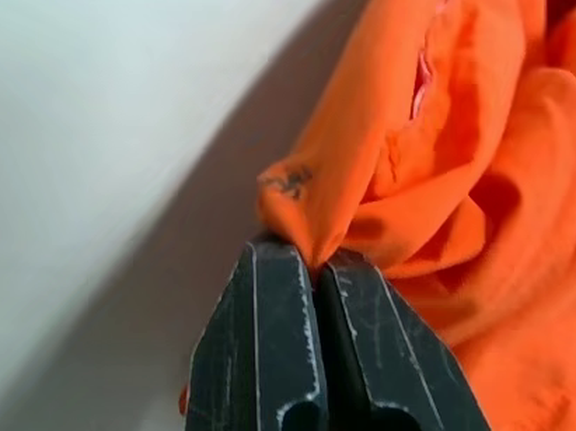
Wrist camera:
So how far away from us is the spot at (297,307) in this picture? 6.9 cm
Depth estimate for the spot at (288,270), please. 7.5 cm
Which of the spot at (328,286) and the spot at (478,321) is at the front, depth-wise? the spot at (328,286)
